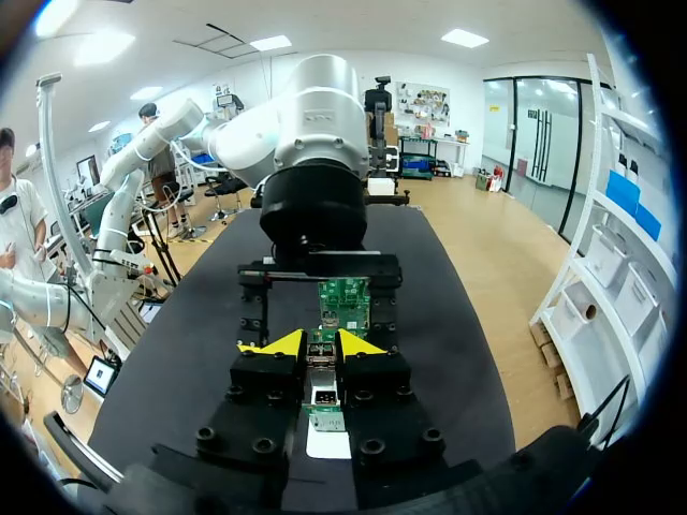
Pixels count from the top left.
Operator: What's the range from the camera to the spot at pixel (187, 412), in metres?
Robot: about 0.226 m
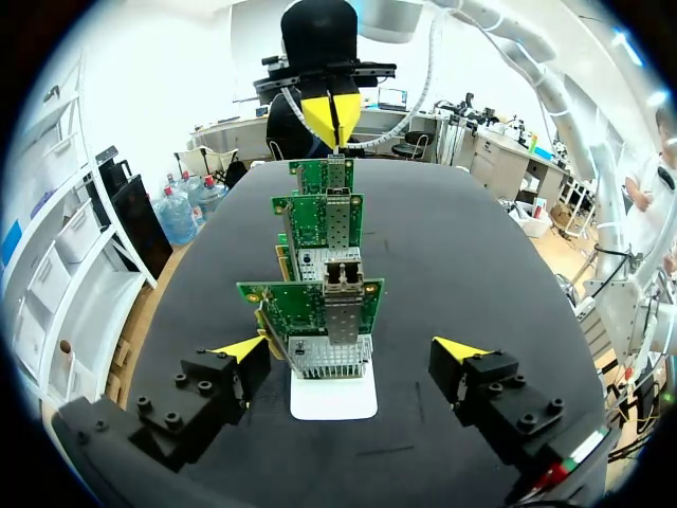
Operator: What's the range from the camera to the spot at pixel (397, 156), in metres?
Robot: about 2.474 m
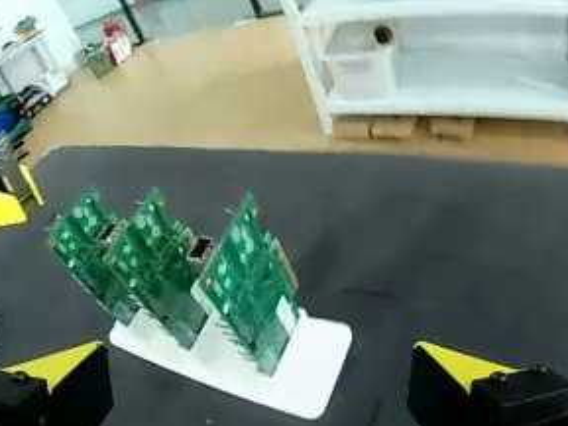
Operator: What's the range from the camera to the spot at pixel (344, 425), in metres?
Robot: about 0.263 m
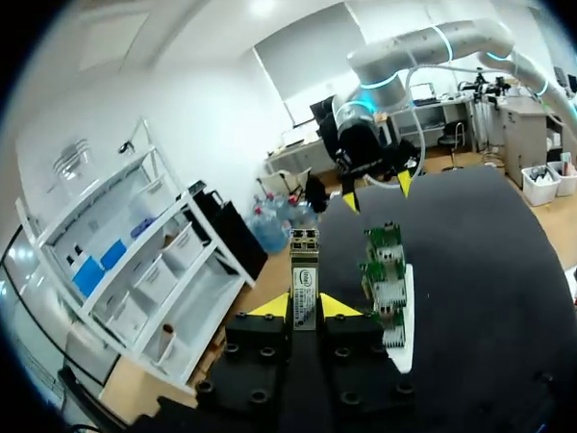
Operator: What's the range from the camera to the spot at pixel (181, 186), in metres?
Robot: about 1.336 m
